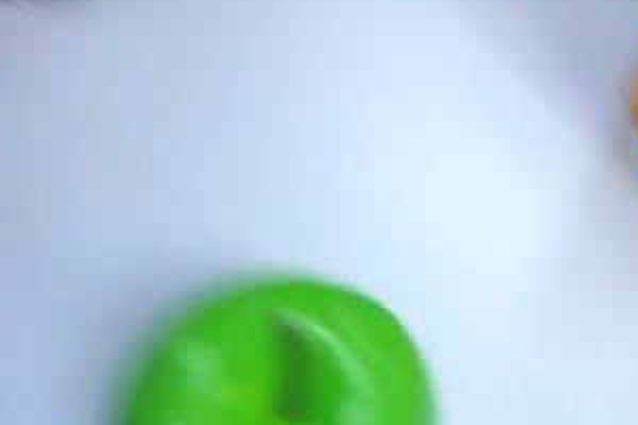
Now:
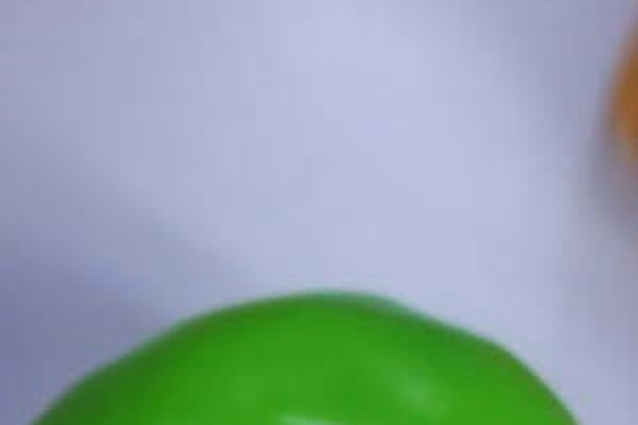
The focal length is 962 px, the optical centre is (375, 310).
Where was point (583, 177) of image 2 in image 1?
[603, 103]
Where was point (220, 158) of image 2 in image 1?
[338, 29]
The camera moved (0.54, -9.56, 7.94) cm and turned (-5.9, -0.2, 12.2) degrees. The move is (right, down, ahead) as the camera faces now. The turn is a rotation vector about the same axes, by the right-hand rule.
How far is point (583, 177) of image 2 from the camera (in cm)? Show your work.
In image 1: (603, 103)
Lens distortion: small
With the camera's turn undone = (603, 103) rotated by (5.9, 0.2, -12.2) degrees = (552, -49)
Disparity in y = -49 - 177 = -226 px
Pixels from centre = -49 - 310 = -359 px
Depth = (focal length × move down - pixels from centre × move ahead) / disparity = (962 × (-9.56) - (-359) × 7.94) / (-226) = (-9196.72 - (-2850.46)) / (-226) = -6346.26 / (-226) = 28.1 cm
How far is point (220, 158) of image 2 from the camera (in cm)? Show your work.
In image 1: (338, 29)
Lens distortion: small
With the camera's turn undone = (338, 29) rotated by (5.9, 0.2, -12.2) degrees = (269, -67)
Disparity in y = -67 - 158 = -225 px
Pixels from centre = -67 - 310 = -377 px
Depth = (focal length × move down - pixels from centre × move ahead) / disparity = (962 × (-9.56) - (-377) × 7.94) / (-225) = (-9196.72 - (-2993.38)) / (-225) = -6203.34 / (-225) = 27.6 cm
